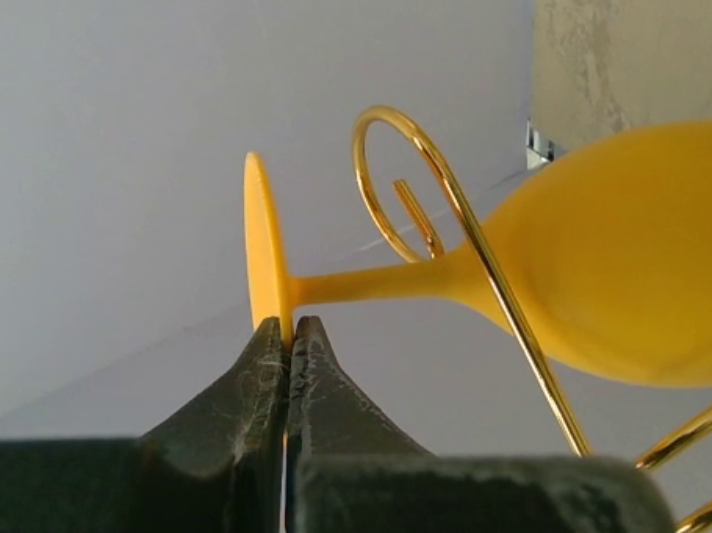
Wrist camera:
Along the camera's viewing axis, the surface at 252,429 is 8.3 centimetres out.
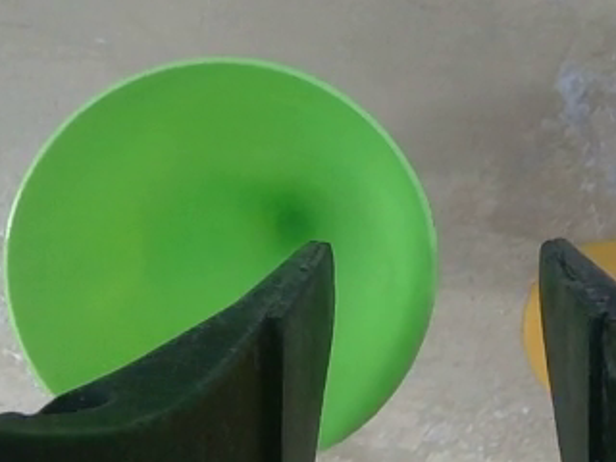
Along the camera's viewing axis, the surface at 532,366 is 31.2 centimetres out.
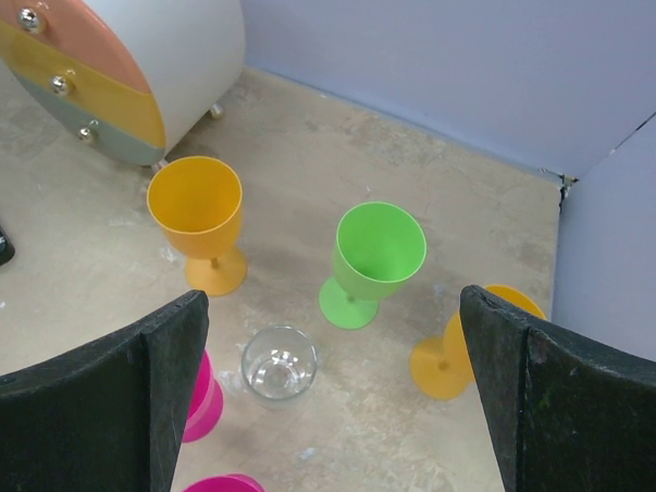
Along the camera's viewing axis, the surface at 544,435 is 8.9 centimetres out.
